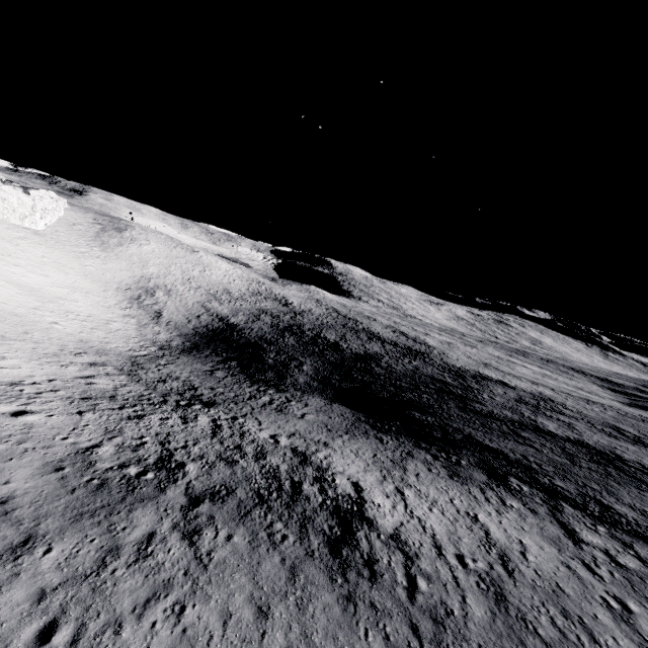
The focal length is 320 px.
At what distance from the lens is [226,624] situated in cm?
891

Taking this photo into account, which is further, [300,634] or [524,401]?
[524,401]

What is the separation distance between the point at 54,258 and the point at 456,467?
74728 millimetres

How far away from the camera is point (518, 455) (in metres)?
30.2

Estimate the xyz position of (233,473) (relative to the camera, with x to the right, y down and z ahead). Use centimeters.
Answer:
(-493, 812, 1761)

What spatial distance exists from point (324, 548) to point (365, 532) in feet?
8.54

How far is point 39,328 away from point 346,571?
147 ft

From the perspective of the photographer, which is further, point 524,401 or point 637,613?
point 524,401

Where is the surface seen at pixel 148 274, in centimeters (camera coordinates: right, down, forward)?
(-4246, -1187, 7831)

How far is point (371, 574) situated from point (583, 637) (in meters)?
7.54

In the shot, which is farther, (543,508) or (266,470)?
(543,508)

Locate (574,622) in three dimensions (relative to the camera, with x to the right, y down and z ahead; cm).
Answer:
(925, 1101, 1196)

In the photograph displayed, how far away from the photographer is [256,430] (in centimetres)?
2583

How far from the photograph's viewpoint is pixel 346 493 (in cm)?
1811

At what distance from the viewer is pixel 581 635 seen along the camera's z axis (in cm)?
1141

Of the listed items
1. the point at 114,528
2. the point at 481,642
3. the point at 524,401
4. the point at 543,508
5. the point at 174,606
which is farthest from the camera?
the point at 524,401

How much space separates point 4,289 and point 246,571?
5106cm

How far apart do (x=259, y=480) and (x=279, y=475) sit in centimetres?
151

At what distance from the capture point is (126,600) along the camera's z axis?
886 centimetres

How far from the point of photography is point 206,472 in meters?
17.0

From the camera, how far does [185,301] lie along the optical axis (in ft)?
248

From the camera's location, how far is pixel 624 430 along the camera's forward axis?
46.2 metres

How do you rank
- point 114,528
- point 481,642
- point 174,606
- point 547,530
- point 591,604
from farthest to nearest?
point 547,530
point 591,604
point 114,528
point 481,642
point 174,606
